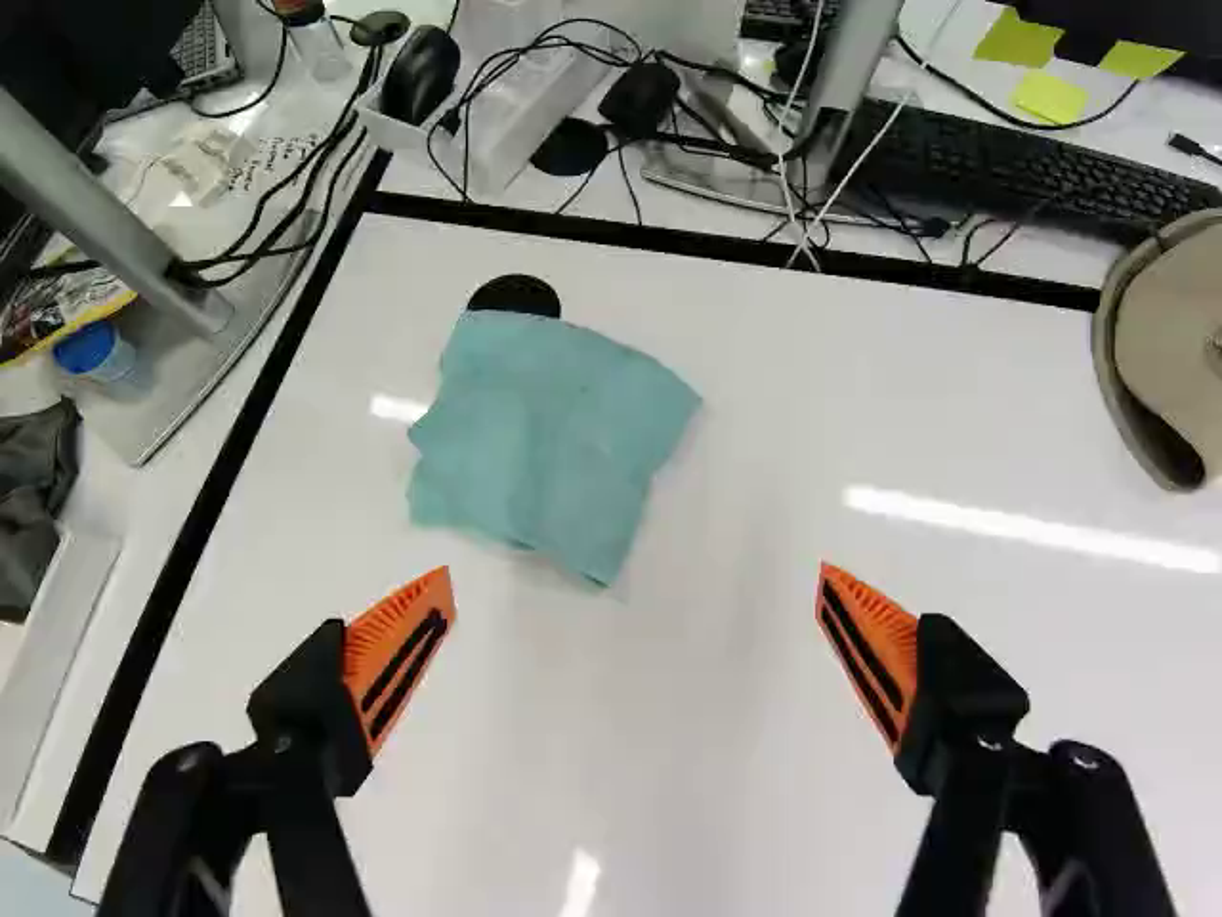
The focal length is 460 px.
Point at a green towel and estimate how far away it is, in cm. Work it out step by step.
Location: (550, 446)
Edges: (437, 387), (650, 491)
Apparent size = √((650 − 437)² + (491 − 387)²) = 237 px
True size ≈ 19.6 cm
Distance from the camera = focal length × true size ÷ apparent size = 460 × 19.6 ÷ 237 = 38.0 cm
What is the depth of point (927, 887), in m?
0.08
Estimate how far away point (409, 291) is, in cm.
43.0
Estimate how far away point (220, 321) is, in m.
0.46
